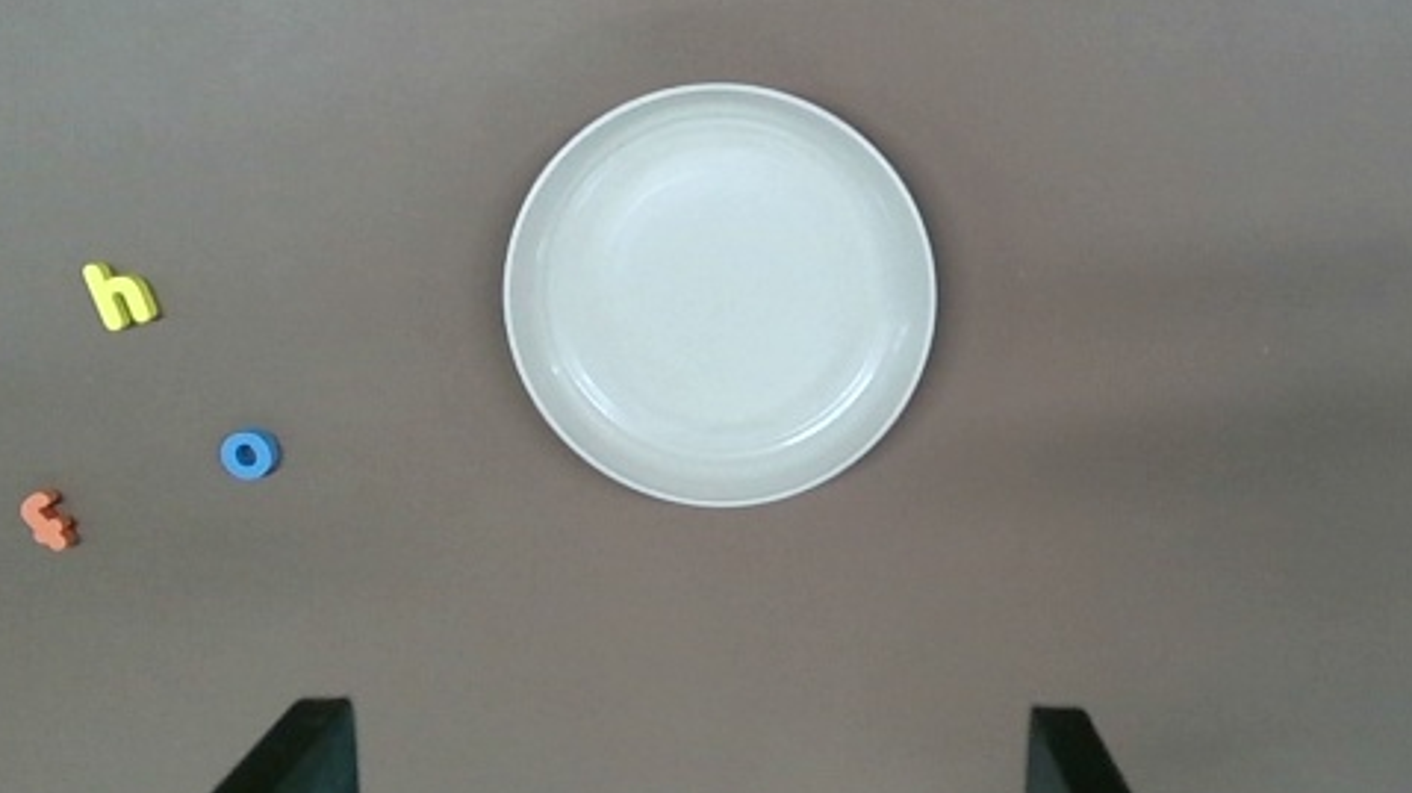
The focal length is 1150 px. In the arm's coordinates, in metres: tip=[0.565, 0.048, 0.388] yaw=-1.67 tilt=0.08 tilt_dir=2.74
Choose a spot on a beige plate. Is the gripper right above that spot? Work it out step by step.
Beige plate: pixel (720, 293)
Where the gripper would land: (763, 291)
Error right in the picture ~ -0.020 m
Error up in the picture ~ -0.001 m
Picture right, in the arm's axes = (cos(yaw), sin(yaw)) = (cos(-1.67), sin(-1.67)) = (-0.099, -0.995)
Picture up, in the arm's axes = (-sin(yaw), cos(yaw)) = (0.995, -0.099)
Move = error right * picture right + error up * picture up = -0.020 * (-0.099, -0.995) + (-0.001) * (0.995, -0.099) = (0.001, 0.020) m
New position = tip + move = (0.565, 0.048) + (0.001, 0.020) = (0.566, 0.068) m
Length of the move = sqrt(0.001**2 + 0.020**2) = 0.02002 m
Lined up (within 0.02 m)? 0.02002 >= 0.02, so no
